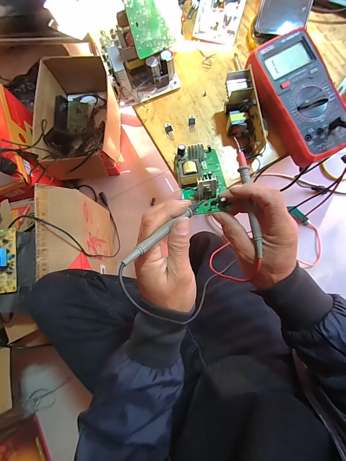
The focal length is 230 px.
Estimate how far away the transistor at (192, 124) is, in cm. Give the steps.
Endpoints: (191, 115), (191, 132)
Actual span ~ 2.8 cm
Span in pixels = 132 - 115 = 17 px
Depth = focal length * actual span / span in pixels = 230 * 2.8 / 17 = 37.9 cm
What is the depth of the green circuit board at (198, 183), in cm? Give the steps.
Endpoints: (190, 145), (210, 213)
Actual span ~ 9.9 cm
Span in pixels = sqrt((210 - 190)**2 + (213 - 145)**2) = 71 px
Depth = focal length * actual span / span in pixels = 230 * 9.9 / 71 = 32.1 cm
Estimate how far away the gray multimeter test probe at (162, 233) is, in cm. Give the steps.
Endpoints: (122, 264), (202, 200)
Actual span ~ 11.3 cm
Span in pixels = sqrt((202 - 122)**2 + (264 - 200)**2) = 102 px
Depth = focal length * actual span / span in pixels = 230 * 11.3 / 102 = 25.5 cm
